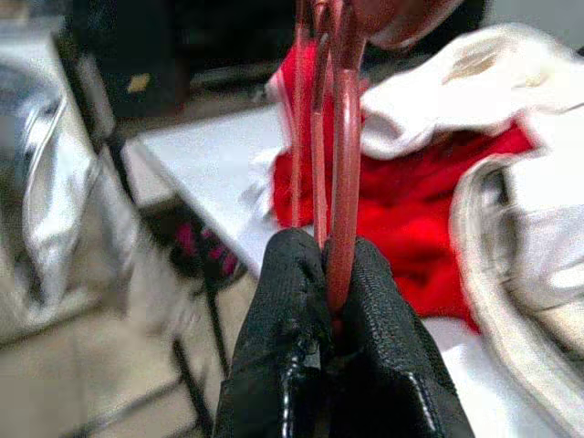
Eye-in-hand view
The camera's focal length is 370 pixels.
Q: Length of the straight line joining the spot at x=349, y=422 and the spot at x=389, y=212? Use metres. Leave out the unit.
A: 0.234
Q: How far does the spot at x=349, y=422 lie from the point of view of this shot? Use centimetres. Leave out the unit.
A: 5.8
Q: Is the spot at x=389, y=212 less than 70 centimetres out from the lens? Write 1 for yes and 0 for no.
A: 1
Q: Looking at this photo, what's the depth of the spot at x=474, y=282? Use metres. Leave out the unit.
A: 0.227
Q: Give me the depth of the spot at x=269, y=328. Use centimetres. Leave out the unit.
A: 6.1
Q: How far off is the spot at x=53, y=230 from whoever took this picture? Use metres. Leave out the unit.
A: 0.473
